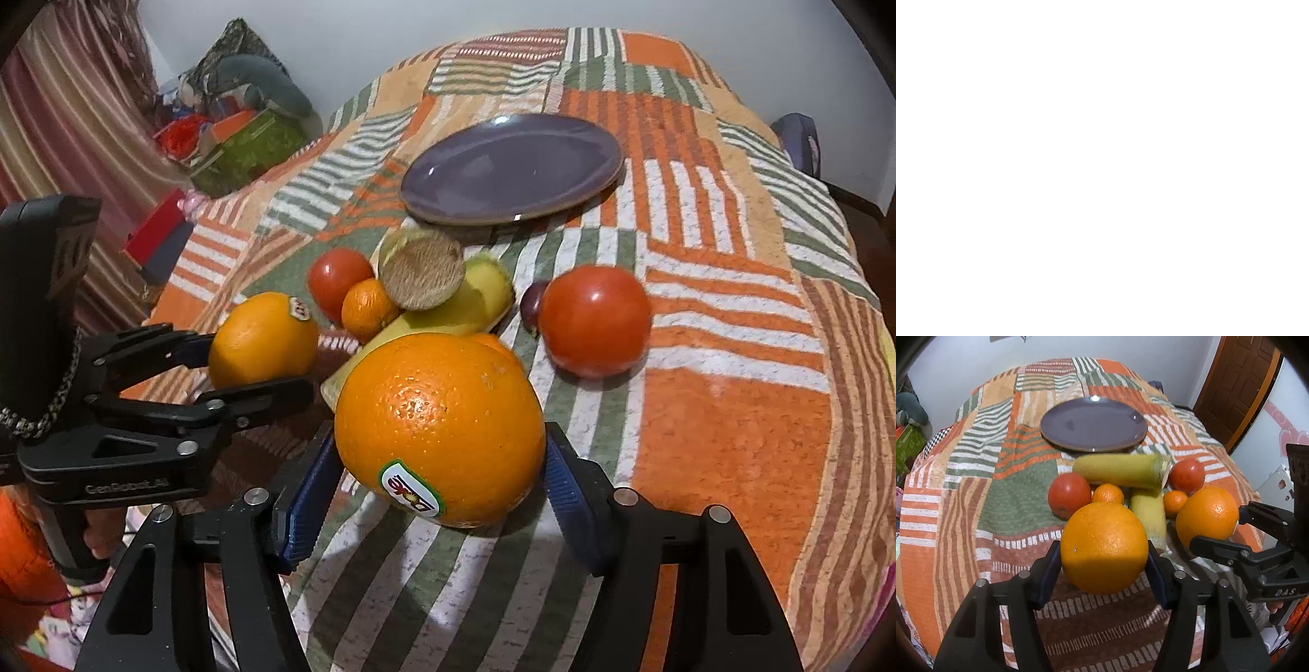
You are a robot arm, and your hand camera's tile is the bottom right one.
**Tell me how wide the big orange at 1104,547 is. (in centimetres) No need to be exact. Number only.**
6

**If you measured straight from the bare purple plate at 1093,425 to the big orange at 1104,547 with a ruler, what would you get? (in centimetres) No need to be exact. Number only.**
25

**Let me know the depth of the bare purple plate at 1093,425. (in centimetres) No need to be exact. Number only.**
27

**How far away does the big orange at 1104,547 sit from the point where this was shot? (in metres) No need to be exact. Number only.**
0.08

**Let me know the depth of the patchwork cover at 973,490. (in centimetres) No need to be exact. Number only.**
16

